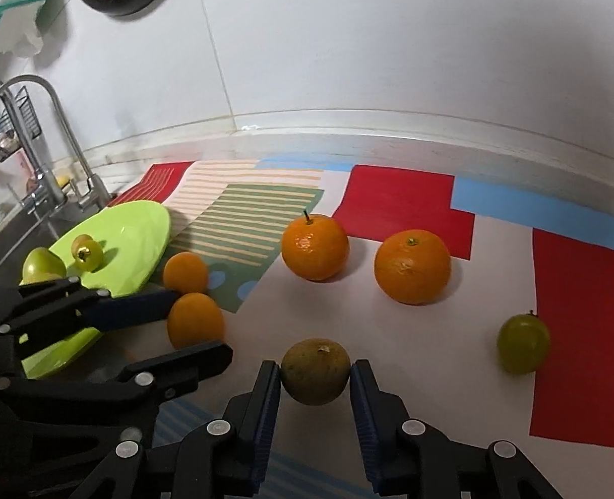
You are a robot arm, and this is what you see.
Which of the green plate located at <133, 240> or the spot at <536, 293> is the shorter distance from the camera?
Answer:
The spot at <536, 293>.
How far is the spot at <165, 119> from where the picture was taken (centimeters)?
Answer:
Around 36.8 centimeters.
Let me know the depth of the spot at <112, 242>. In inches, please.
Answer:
Around 10.7 inches.
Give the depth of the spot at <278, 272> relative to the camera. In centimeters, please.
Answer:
Around 20.1 centimeters.
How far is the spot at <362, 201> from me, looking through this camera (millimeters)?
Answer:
Around 239 millimeters.
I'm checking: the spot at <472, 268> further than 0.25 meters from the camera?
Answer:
No.
